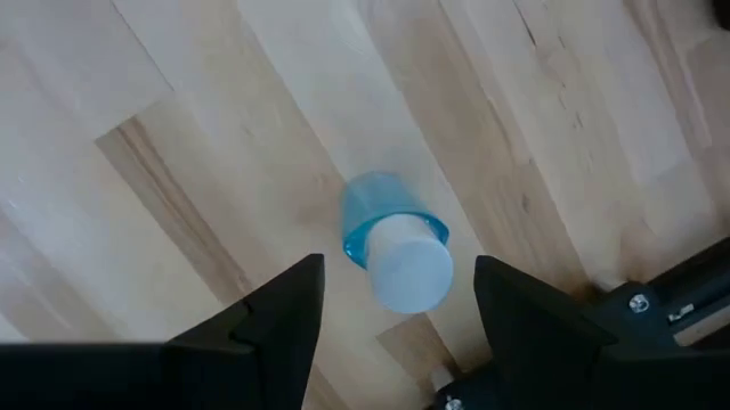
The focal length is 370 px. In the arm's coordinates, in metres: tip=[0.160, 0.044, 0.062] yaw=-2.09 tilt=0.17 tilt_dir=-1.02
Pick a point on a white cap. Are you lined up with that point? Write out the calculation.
White cap: pixel (408, 257)
Where the gripper would land: (400, 269)
Offset right in the picture ≈ 0.001 m
Offset up in the picture ≈ 0.006 m
Picture right, in the arm's axes = (cos(yaw), sin(yaw)) = (cos(-2.09), sin(-2.09)) = (-0.496, -0.868)
Picture up, in the arm's axes = (-sin(yaw), cos(yaw)) = (0.868, -0.496)
Move = offset right × picture right + offset up × picture up = 0.001 × (-0.496, -0.868) + 0.006 × (0.868, -0.496) = (0.005, -0.004) m
Goal = tip + move = (0.160, 0.044) + (0.005, -0.004) = (0.165, 0.040) m
Distance to move = √(0.005² + (-0.004)²) = 0.006 m
Lined up (within 0.02 m)? 0.006 < 0.02, so yes
